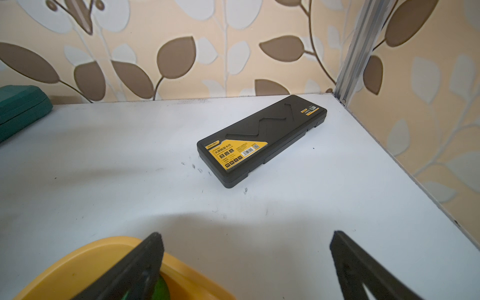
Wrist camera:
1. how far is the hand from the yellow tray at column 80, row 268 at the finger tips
128 millimetres.
